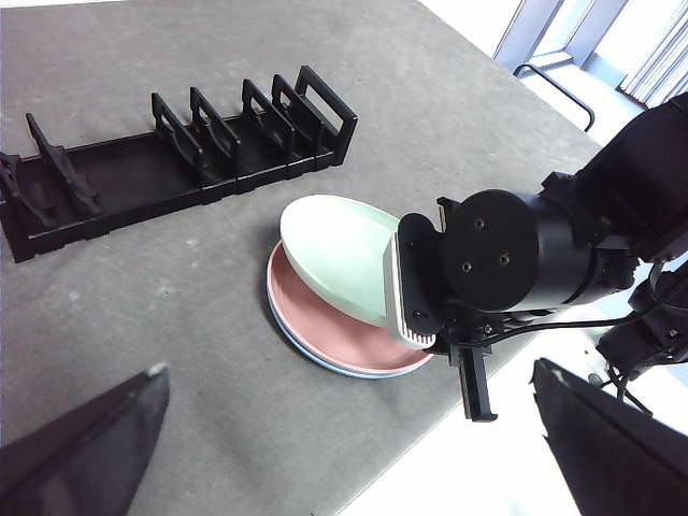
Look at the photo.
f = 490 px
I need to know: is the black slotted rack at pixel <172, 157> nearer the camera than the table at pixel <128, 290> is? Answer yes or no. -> No
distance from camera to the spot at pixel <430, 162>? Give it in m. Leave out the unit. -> 0.754
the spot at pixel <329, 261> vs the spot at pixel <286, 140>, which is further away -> spot at pixel <286, 140>
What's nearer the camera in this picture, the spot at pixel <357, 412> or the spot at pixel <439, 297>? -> spot at pixel <439, 297>
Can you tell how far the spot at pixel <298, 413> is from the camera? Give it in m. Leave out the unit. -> 0.445
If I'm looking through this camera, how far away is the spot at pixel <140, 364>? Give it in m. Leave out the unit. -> 0.431
